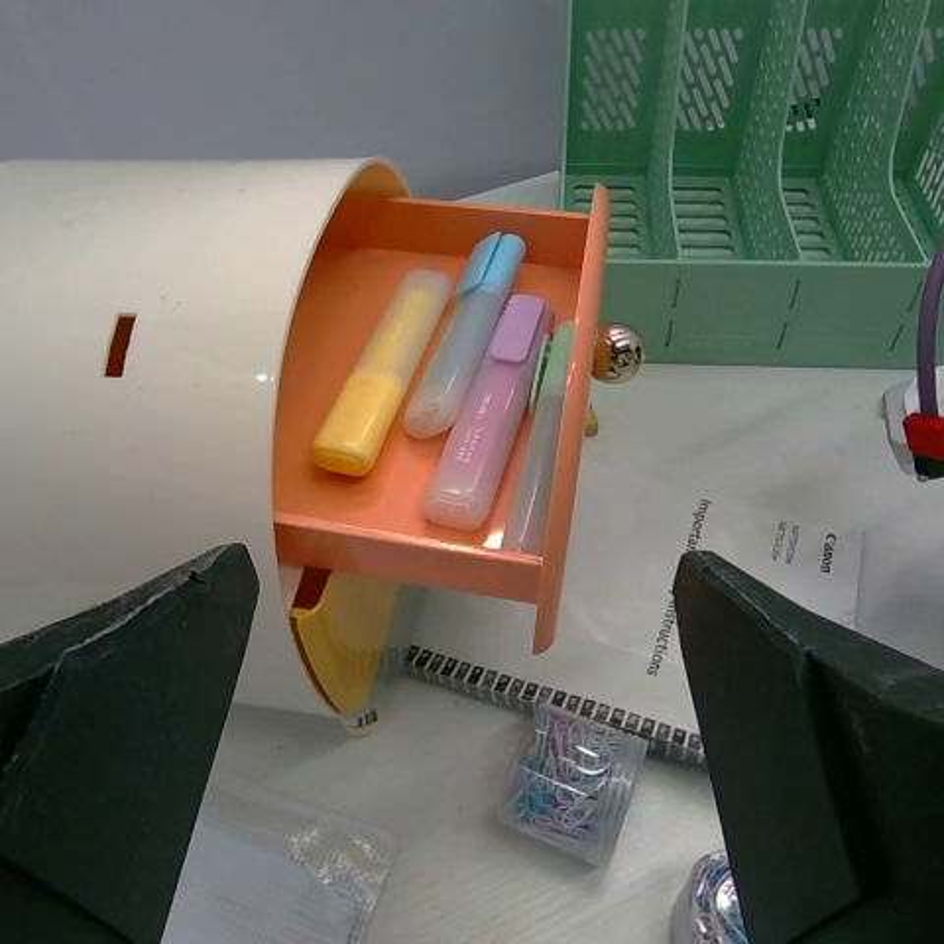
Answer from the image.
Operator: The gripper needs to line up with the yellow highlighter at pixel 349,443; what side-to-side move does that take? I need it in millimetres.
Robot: Left: 45 mm
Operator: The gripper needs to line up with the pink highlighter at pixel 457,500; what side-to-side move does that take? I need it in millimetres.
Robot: Left: 6 mm
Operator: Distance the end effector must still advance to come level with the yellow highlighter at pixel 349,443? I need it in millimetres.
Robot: 102 mm
